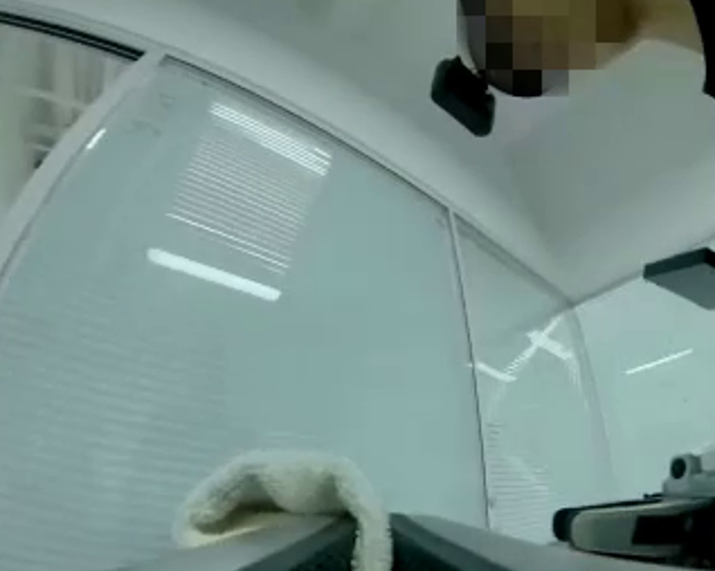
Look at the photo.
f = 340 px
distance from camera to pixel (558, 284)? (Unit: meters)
1.83 m
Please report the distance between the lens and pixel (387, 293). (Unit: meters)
1.00 m
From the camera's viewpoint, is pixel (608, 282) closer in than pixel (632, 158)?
no
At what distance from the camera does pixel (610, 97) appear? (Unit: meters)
1.58 m
